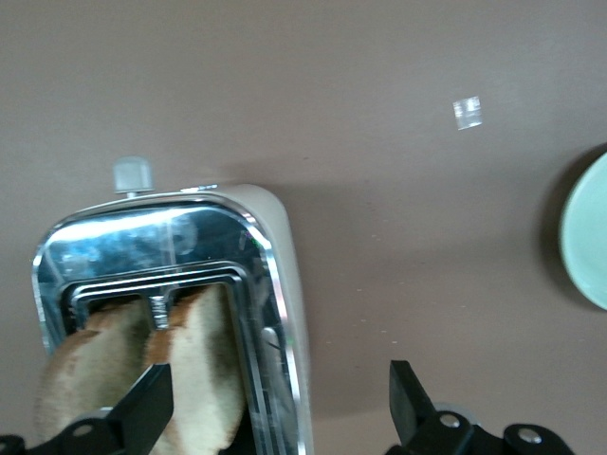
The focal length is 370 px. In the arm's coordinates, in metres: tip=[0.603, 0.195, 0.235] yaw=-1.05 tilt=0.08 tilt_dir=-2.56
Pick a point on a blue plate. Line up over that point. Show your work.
Blue plate: at (584, 213)
Where the gripper would land: (289, 313)
Offset right in the image ≈ 0.313 m
Offset up in the image ≈ 0.035 m
Image right, in the arm's axes = (cos(yaw), sin(yaw)) = (cos(-1.05), sin(-1.05)) = (0.498, -0.867)
Image up, in the arm's axes = (-sin(yaw), cos(yaw)) = (0.867, 0.498)
Move = offset right × image right + offset up × image up = 0.313 × (0.498, -0.867) + 0.035 × (0.867, 0.498) = (0.186, -0.254) m
Target = tip + move = (0.603, 0.195) + (0.186, -0.254) = (0.789, -0.059) m
Distance to move = √(0.186² + (-0.254)²) = 0.315 m
Lined up before the move (within 0.02 m)? 0.315 ≥ 0.02, so no
